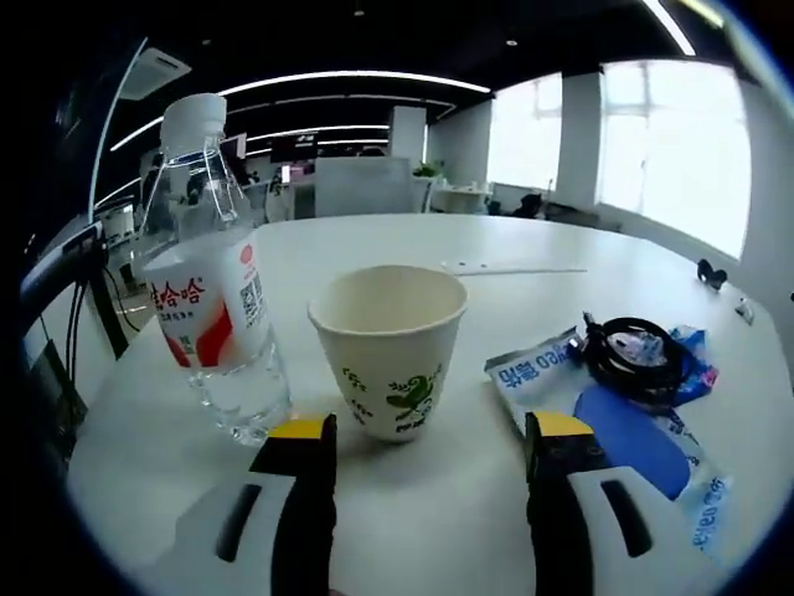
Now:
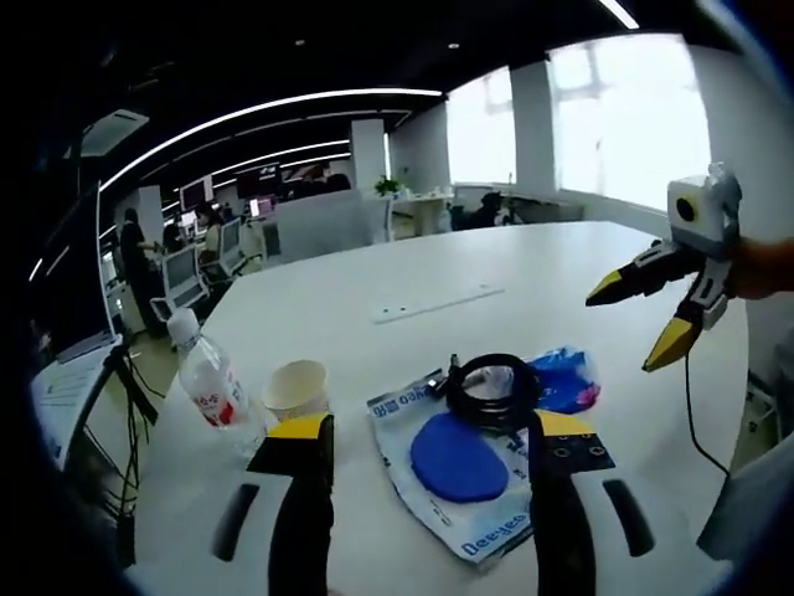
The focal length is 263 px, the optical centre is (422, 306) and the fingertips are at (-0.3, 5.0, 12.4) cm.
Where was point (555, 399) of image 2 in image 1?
[690, 378]
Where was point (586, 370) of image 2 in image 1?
[704, 351]
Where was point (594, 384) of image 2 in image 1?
[712, 367]
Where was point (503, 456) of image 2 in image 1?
[675, 439]
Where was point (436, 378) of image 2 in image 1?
[574, 337]
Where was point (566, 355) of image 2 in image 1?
[683, 334]
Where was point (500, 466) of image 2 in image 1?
[678, 451]
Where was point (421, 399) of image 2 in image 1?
[563, 363]
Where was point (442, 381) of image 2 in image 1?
[584, 342]
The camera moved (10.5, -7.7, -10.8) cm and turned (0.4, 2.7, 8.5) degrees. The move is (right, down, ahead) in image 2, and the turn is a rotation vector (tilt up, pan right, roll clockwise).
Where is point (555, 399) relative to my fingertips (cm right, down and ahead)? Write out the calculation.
Match in image 1: (690, 378)
Lens distortion: too large to triangulate
Depth ~ 27.0 cm
Right of the camera ~ 15.7 cm
Down from the camera ~ 11.0 cm
From the fingertips = (right, down, depth) - fingertips = (15.7, 11.0, 27.0) - (-0.3, 5.0, 12.4) = (16.0, 6.0, 14.6) cm
Between the fingers? no
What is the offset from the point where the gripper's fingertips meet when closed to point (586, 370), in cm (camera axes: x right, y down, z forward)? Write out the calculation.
Match in image 1: (704, 351)
Lens distortion: too large to triangulate
Depth ~ 28.2 cm
Right of the camera ~ 20.9 cm
Down from the camera ~ 8.2 cm
From the fingertips = (right, down, depth) - fingertips = (20.9, 8.2, 28.2) - (-0.3, 5.0, 12.4) = (21.2, 3.2, 15.8) cm
Between the fingers? no
